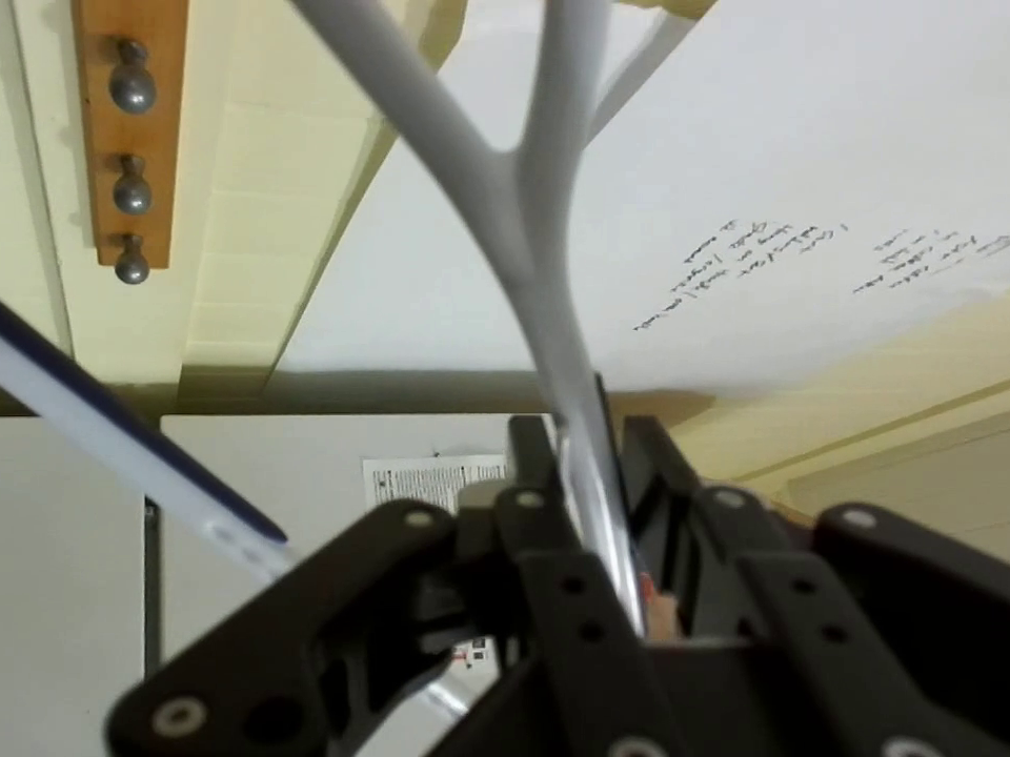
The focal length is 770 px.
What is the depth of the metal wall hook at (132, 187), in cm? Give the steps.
Physical span ≈ 3.1 cm
Endpoints: (132, 155), (132, 215)
Span in pixels = 215 - 155 = 60 px
Depth = focal length × physical span / span in pixels = 770 × 3.1 / 60 = 39.8 cm
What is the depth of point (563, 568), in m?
0.100
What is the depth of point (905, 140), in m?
0.514
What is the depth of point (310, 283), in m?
0.618
